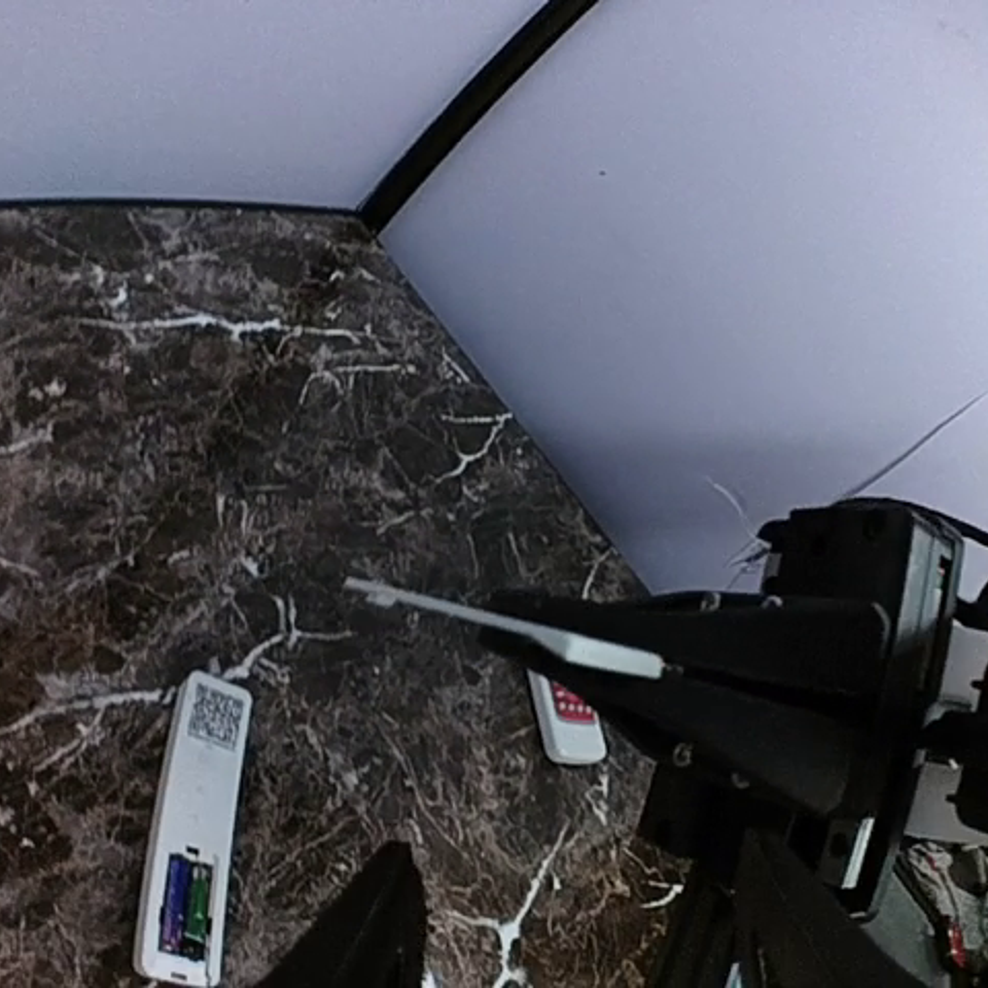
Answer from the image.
Find a remote control. Give the pixel, then the depth in inches.

(192, 820), 10.2 inches

